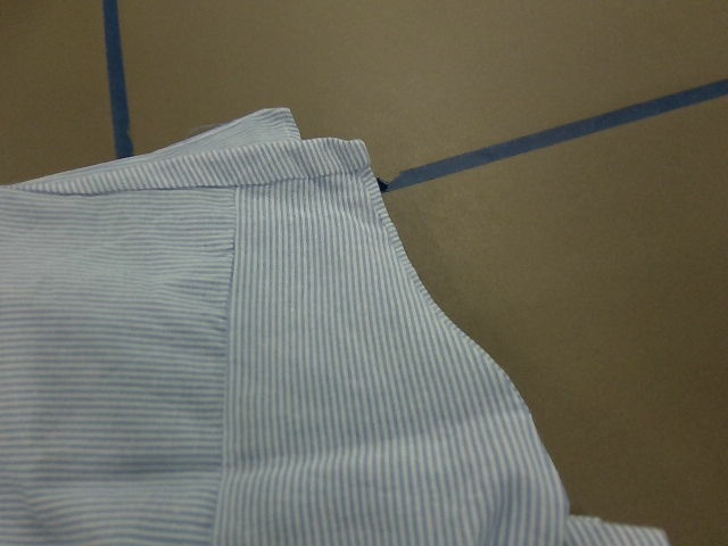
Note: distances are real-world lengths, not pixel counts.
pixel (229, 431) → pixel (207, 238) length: 0.088 m
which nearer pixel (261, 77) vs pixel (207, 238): pixel (207, 238)
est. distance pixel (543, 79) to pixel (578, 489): 0.213 m
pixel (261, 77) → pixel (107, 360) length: 0.184 m
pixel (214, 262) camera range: 0.230 m
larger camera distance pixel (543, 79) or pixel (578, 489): pixel (543, 79)
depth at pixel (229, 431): 0.195 m
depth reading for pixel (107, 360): 0.208 m
